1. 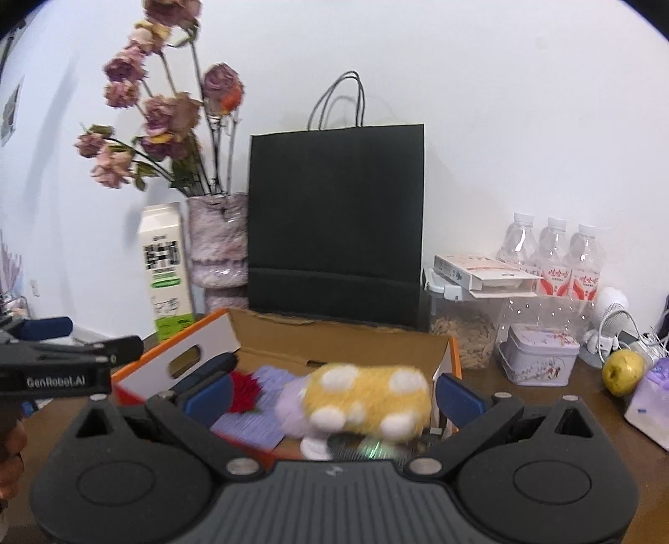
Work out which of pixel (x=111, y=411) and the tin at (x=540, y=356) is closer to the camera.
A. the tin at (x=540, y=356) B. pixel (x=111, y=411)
B

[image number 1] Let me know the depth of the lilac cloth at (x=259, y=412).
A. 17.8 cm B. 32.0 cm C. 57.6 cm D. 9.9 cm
B

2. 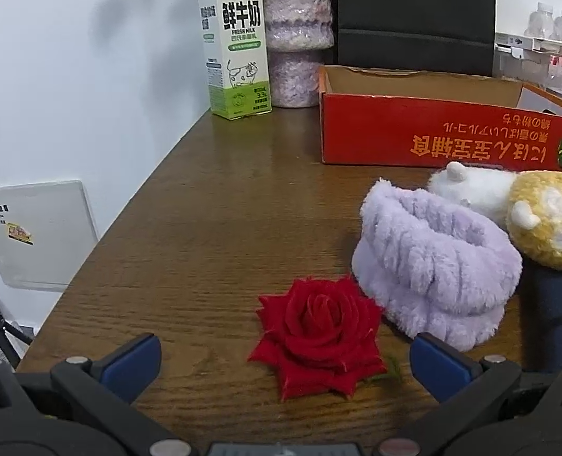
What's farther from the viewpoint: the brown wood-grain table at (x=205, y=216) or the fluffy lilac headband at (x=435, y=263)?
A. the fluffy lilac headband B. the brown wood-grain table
B

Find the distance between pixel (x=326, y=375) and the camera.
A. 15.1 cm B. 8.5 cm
A

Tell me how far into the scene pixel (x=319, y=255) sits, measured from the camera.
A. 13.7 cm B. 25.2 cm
B

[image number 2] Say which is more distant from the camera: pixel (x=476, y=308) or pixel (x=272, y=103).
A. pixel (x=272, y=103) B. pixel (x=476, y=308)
A

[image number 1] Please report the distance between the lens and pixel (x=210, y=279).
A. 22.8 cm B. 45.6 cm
B

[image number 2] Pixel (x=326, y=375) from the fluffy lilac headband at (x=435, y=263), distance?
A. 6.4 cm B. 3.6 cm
A

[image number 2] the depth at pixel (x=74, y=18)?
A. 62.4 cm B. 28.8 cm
A

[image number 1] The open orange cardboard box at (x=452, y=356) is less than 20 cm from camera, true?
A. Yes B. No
B

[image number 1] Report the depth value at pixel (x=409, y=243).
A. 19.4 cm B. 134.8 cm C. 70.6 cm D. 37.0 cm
D

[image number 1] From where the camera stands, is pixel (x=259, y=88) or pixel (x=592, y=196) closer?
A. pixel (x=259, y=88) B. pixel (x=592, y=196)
B

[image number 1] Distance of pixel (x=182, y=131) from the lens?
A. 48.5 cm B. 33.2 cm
B

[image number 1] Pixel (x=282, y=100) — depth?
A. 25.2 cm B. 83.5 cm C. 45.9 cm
C

